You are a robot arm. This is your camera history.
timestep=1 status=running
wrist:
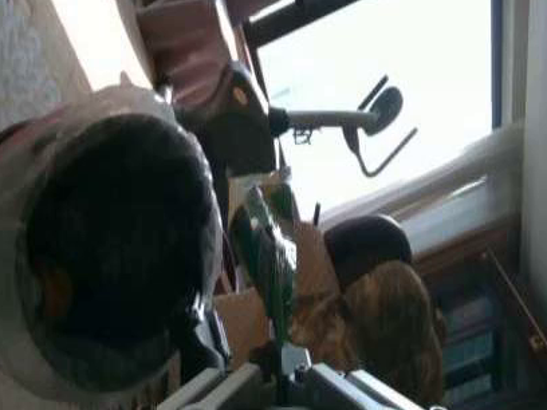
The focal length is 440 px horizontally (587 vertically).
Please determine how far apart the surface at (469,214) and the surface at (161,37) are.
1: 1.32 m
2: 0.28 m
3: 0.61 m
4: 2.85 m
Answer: 4: 2.85 m
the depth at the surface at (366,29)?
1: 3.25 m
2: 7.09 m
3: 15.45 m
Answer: 1: 3.25 m
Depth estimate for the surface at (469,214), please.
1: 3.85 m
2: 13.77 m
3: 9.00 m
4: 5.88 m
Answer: 1: 3.85 m
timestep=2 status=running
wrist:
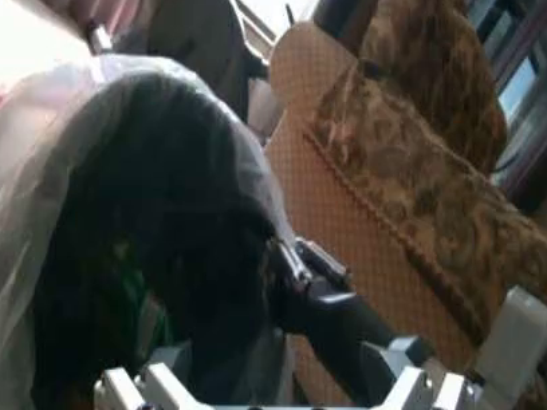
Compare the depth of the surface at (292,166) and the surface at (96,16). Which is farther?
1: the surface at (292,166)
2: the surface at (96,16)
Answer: 2: the surface at (96,16)
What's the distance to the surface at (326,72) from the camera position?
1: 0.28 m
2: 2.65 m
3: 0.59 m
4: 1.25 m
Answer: 4: 1.25 m
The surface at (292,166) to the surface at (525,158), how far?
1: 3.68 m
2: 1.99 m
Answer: 2: 1.99 m
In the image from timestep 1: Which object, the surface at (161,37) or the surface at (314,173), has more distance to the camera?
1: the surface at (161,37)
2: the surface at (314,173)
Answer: 2: the surface at (314,173)
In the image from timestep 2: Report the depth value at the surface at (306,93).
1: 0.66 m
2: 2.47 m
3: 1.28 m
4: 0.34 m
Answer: 3: 1.28 m
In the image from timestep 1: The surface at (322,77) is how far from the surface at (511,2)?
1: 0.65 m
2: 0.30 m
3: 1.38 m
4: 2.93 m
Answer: 3: 1.38 m
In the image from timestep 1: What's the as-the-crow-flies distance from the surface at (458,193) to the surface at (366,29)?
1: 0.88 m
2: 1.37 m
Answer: 2: 1.37 m
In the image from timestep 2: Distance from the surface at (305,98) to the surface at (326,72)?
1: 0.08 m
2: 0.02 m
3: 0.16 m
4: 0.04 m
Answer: 1: 0.08 m
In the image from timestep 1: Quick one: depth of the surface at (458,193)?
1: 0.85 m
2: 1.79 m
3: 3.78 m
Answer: 3: 3.78 m
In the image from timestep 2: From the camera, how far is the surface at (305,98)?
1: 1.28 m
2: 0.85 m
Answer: 1: 1.28 m
